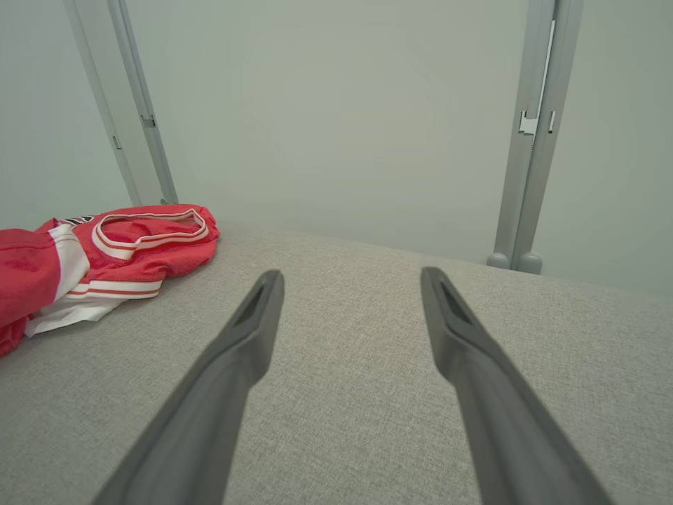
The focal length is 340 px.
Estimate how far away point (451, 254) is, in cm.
69.2
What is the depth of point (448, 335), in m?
0.080
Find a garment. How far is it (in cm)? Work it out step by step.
Position in the image: (53, 273)
Edges: (21, 229), (62, 326)
Size in pixels = √((62 - 21)² + (326 - 229)²) = 105 px
Physical size ≈ 9.6 cm
Depth = focal length · physical size / size in pixels = 340 · 9.6 / 105 = 31.1 cm
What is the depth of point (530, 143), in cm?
55.4
